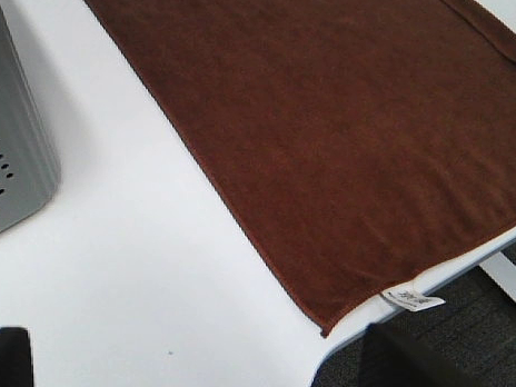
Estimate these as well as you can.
[INFO] distance from fingertips to the small white label: 0.30m.
